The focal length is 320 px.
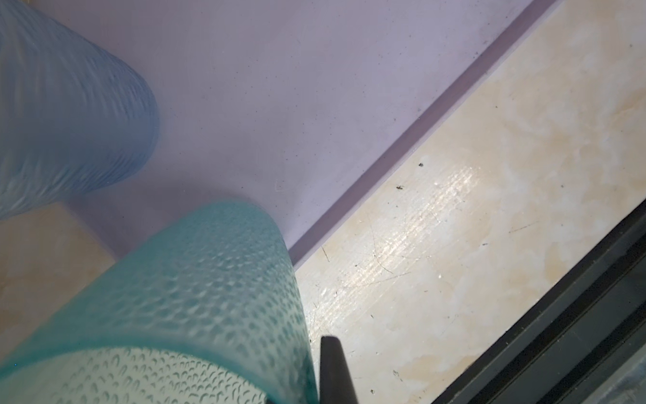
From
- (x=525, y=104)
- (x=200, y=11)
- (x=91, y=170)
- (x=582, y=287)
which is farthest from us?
(x=582, y=287)

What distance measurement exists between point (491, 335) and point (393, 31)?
17.8 centimetres

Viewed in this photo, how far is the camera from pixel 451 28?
0.566ft

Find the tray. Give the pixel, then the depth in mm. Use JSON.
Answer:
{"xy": [338, 52], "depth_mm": 171}

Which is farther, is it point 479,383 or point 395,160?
point 479,383

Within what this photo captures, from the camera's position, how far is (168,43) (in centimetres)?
16.5

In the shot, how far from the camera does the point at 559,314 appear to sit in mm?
208

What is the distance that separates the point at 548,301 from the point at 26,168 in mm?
259

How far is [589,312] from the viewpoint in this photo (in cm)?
20.8

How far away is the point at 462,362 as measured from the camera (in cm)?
21.1

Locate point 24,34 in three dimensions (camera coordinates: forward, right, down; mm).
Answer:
(81, -82, -43)

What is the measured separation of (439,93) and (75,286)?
235 millimetres

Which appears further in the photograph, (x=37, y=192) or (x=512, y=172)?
(x=512, y=172)

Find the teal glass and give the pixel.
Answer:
[164,327]

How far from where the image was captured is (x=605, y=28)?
18.2 centimetres

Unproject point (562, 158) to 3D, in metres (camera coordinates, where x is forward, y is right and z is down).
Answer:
(0.193, 0.138, -0.024)

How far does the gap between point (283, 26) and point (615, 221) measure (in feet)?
0.724

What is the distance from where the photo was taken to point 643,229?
0.203 meters

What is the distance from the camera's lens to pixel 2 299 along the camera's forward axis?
0.611 ft
